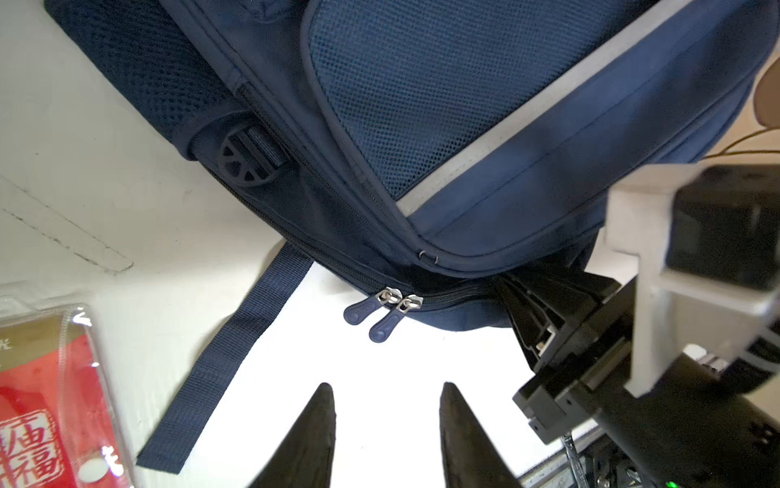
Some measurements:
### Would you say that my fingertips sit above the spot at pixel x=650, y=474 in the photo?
yes

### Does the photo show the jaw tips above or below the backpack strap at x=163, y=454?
above

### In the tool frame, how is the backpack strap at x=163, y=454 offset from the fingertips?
left 0.136 m, down 0.092 m, forward 0.030 m

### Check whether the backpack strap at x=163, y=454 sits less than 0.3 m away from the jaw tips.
yes

